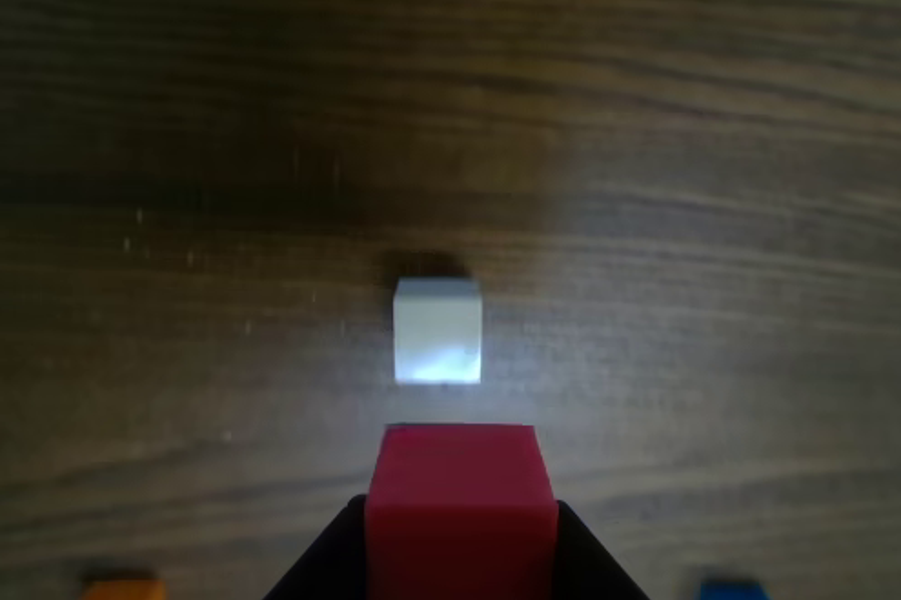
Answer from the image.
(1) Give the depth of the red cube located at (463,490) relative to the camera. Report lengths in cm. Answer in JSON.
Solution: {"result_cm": 8.3}
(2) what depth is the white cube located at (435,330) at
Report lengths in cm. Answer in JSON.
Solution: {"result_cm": 17.6}
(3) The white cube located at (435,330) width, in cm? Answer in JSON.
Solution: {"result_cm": 2.6}
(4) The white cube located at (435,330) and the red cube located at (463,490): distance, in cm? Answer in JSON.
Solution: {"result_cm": 9.6}
